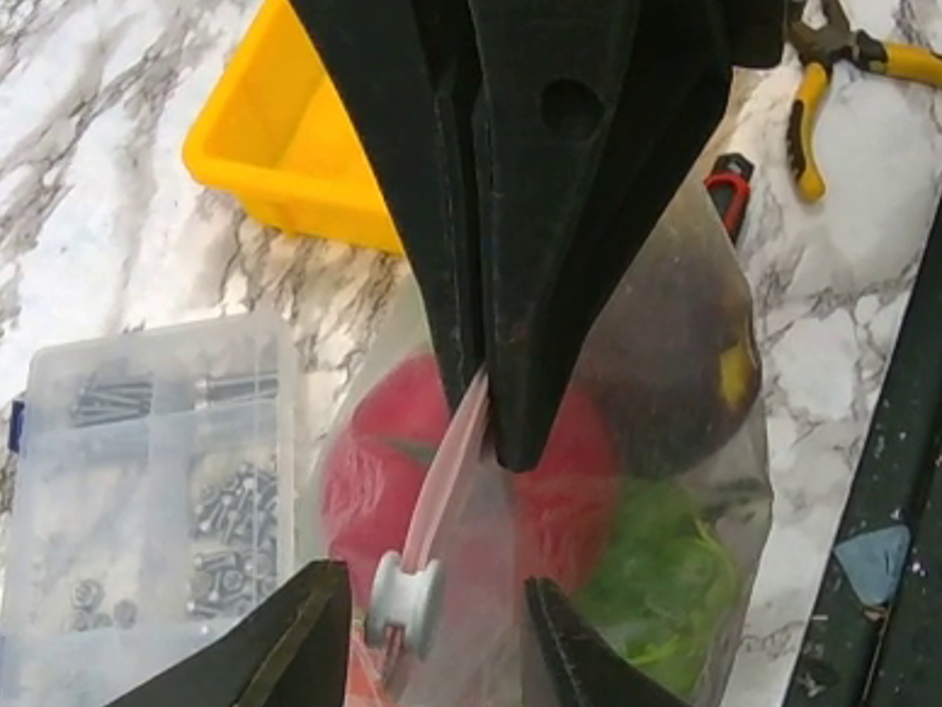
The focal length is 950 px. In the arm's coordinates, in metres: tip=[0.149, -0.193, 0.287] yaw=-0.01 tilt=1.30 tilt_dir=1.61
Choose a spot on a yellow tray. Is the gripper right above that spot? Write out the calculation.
Yellow tray: at (270, 142)
Going straight down, the gripper lands at: (427, 602)
Offset right in the picture ≈ -0.149 m
Offset up in the picture ≈ 0.350 m
Picture right, in the arm's axes = (cos(yaw), sin(yaw)) = (cos(-0.01), sin(-0.01)) = (1.000, -0.010)
Picture up, in the arm's axes = (-sin(yaw), cos(yaw)) = (0.010, 1.000)
Move = offset right × picture right + offset up × picture up = -0.149 × (1.000, -0.010) + 0.350 × (0.010, 1.000) = (-0.145, 0.351) m
Target = tip + move = (0.149, -0.193) + (-0.145, 0.351) = (0.004, 0.158) m
Length of the move = √((-0.145)² + 0.351²) = 0.380 m
Lined up (within 0.02 m)? 0.380 ≥ 0.02, so no
